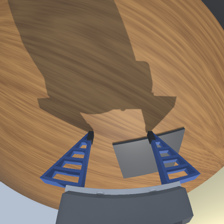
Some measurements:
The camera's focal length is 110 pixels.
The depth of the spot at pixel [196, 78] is 9 centimeters.
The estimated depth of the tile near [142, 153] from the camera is 14 centimeters.
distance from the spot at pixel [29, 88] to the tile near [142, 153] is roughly 16 centimeters
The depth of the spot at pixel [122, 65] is 9 centimeters.
